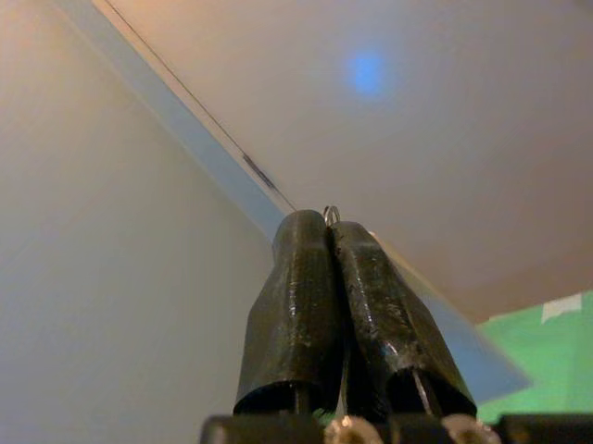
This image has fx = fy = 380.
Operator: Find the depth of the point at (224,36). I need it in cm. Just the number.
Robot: 91.2
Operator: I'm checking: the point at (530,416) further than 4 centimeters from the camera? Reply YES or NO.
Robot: YES
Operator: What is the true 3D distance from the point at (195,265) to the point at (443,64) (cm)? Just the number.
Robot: 67.4
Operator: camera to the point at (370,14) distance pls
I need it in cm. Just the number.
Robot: 78.4
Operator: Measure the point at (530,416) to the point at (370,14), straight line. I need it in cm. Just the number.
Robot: 86.5
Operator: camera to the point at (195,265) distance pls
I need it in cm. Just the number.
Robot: 82.6
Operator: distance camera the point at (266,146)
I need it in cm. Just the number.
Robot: 98.7
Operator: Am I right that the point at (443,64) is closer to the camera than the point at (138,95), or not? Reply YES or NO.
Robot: YES
